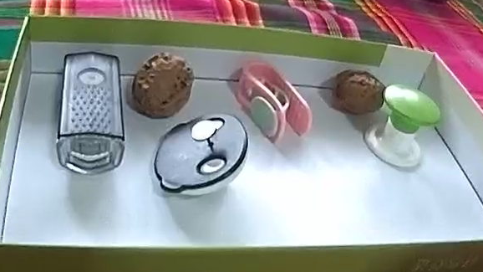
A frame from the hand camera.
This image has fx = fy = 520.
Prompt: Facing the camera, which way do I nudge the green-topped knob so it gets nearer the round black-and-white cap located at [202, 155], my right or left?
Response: Right.

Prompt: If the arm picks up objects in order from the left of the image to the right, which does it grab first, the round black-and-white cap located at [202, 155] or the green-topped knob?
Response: The round black-and-white cap.

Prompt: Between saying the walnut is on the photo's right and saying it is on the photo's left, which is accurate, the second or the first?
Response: The second.

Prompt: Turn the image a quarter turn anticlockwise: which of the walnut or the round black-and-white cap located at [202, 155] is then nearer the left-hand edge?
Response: The walnut.

